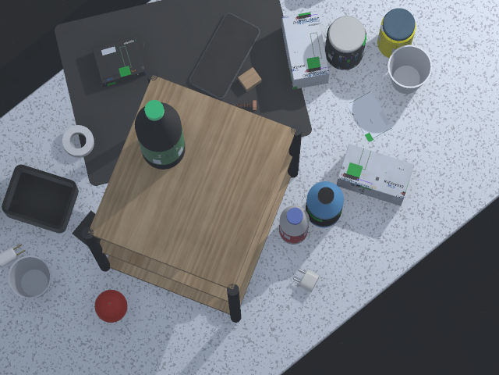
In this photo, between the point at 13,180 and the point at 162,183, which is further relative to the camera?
the point at 13,180

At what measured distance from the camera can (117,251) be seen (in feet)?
11.950

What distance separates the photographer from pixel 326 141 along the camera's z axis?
3.883 m

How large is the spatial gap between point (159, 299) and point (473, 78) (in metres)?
0.741

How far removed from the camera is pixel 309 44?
3.836 m

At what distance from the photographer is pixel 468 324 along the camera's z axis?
471.4cm

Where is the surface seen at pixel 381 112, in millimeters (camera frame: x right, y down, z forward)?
(255, -143, 3892)

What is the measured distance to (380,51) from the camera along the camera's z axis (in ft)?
12.802

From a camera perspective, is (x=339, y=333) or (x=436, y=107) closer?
(x=436, y=107)

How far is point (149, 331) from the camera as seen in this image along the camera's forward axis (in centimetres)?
381.8

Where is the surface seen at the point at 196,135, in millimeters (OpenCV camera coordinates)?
(-91, -90, 3489)

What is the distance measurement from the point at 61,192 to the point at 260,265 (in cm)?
40.5

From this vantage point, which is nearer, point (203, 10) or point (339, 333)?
point (203, 10)

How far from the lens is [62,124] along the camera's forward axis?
3.892 metres

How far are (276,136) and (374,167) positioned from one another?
364 millimetres

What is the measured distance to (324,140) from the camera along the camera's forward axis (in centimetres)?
388.4

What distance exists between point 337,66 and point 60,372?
0.786m
